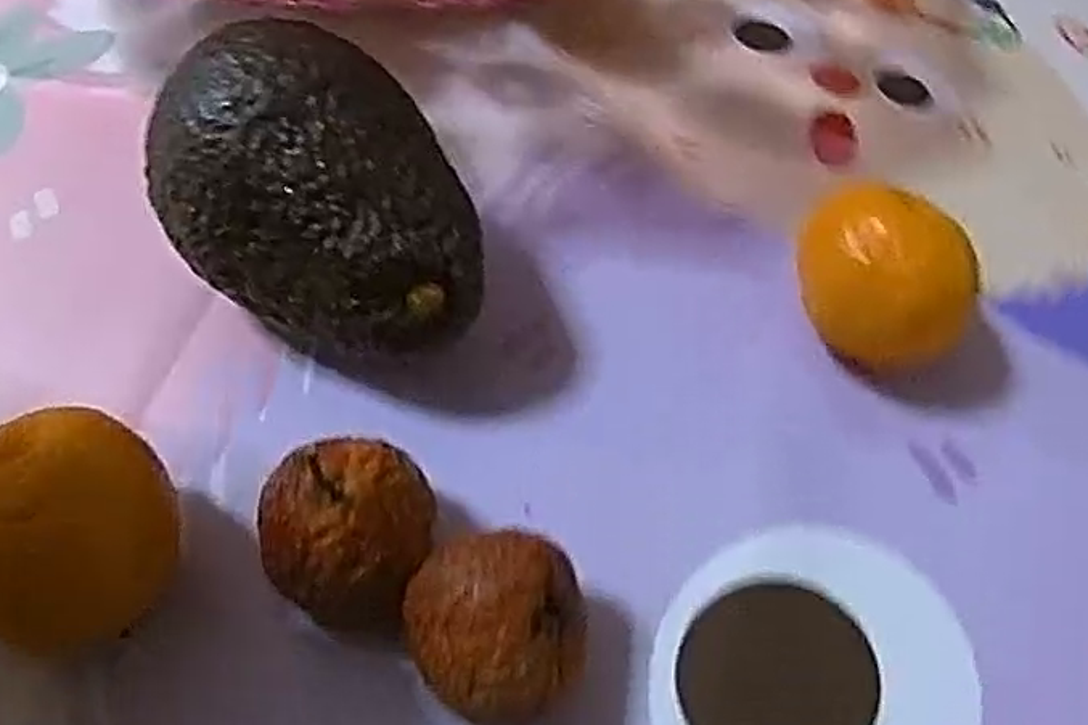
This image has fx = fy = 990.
From this camera angle, which side of the dark pebbly avocado should you avoid searching to find the small lone mandarin located at (889,275): left or right? Format: JSON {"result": "left"}
With sorted(objs, key=lambda o: -o.x), would the dark pebbly avocado appear before or after a detection at the image's centre column? Format: JSON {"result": "after"}
